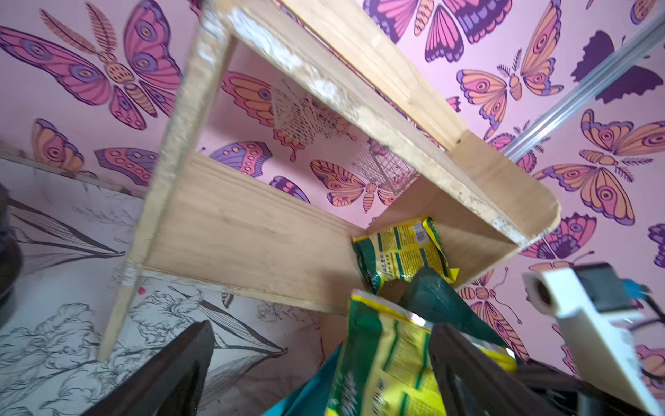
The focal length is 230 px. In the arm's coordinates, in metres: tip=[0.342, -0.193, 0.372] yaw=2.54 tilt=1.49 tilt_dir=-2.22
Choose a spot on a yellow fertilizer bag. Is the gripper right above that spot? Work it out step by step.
Yellow fertilizer bag: pixel (393, 253)
Going straight down, the gripper lands: below the image
Offset right in the image ≈ 0.199 m
Offset up in the image ≈ 0.233 m
Image right, in the arm's axes = (cos(yaw), sin(yaw)) = (cos(2.54), sin(2.54)) = (-0.824, 0.566)
Image up, in the arm's axes = (-sin(yaw), cos(yaw)) = (-0.566, -0.824)
Move = offset right × image right + offset up × image up = 0.199 × (-0.824, 0.566) + 0.233 × (-0.566, -0.824) = (-0.296, -0.079) m
New position = tip + move = (0.342, -0.193) + (-0.296, -0.079) = (0.046, -0.272) m
Length of the move = √((-0.296)² + (-0.079)²) = 0.306 m
Lined up (within 0.02 m)? 0.306 ≥ 0.02, so no
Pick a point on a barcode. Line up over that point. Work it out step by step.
Barcode: pixel (421, 234)
Going straight down, the gripper lands: below the image
Offset right in the image ≈ 0.220 m
Offset up in the image ≈ 0.246 m
Image right, in the arm's axes = (cos(yaw), sin(yaw)) = (cos(2.54), sin(2.54)) = (-0.824, 0.566)
Image up, in the arm's axes = (-sin(yaw), cos(yaw)) = (-0.566, -0.824)
Move = offset right × image right + offset up × image up = 0.220 × (-0.824, 0.566) + 0.246 × (-0.566, -0.824) = (-0.321, -0.078) m
New position = tip + move = (0.342, -0.193) + (-0.321, -0.078) = (0.021, -0.271) m
Length of the move = √((-0.321)² + (-0.078)²) = 0.330 m
Lined up already (within 0.02 m)? 0.330 ≥ 0.02, so no
